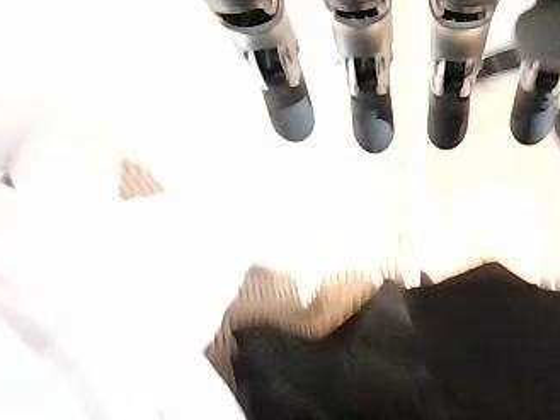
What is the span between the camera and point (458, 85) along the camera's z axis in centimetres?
15.5

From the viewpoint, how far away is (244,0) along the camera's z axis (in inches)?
4.25

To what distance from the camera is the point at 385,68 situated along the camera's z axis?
15.7 cm

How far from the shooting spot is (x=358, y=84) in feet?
0.529

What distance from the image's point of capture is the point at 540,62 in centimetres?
5.9

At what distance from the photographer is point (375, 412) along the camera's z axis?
0.201 metres

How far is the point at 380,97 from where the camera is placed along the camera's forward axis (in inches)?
6.48

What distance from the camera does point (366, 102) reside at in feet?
0.544

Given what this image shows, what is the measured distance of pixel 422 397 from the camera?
0.205 metres
